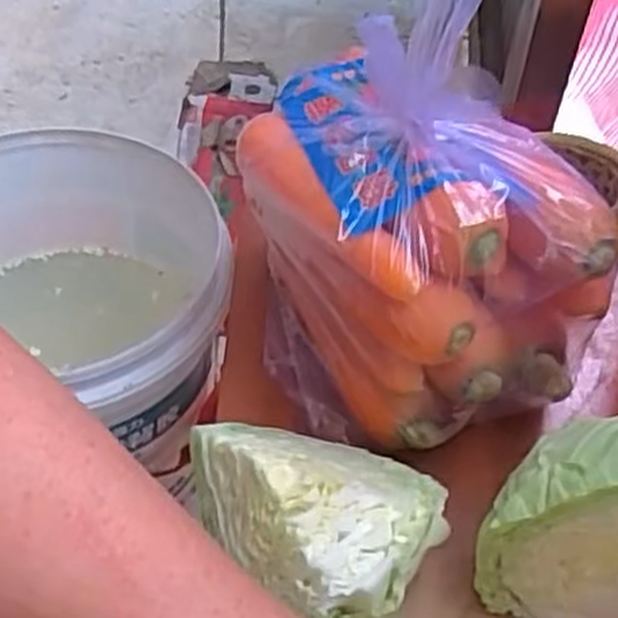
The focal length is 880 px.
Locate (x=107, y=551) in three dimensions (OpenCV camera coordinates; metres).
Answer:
(-0.059, 0.071, 0.259)

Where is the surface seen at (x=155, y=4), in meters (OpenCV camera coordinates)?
(-0.227, -0.451, 1.274)

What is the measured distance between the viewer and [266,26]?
4.050 feet

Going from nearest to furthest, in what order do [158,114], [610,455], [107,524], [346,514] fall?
[107,524] → [610,455] → [346,514] → [158,114]

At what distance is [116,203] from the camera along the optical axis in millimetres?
732

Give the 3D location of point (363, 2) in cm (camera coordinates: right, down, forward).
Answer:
(8.2, -46.0, 130.1)

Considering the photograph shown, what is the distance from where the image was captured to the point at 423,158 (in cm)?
41.9

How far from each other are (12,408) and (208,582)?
0.08 m

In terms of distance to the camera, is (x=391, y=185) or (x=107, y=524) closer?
(x=107, y=524)

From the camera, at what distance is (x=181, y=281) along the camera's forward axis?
2.470 feet

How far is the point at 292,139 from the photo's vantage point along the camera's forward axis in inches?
17.74

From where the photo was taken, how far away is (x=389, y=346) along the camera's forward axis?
16.99 inches

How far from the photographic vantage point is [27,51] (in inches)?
46.74

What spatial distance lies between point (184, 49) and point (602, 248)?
36.08 inches

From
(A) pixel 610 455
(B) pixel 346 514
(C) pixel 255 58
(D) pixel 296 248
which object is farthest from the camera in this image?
(C) pixel 255 58

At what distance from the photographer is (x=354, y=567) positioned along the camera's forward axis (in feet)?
1.30

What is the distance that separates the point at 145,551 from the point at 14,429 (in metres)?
0.05

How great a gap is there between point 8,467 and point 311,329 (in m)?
0.29

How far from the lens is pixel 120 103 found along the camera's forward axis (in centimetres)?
109.9

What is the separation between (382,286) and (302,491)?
0.339ft

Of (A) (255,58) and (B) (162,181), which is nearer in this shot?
(B) (162,181)

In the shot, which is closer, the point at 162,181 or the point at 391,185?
the point at 391,185

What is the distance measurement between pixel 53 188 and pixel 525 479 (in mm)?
494
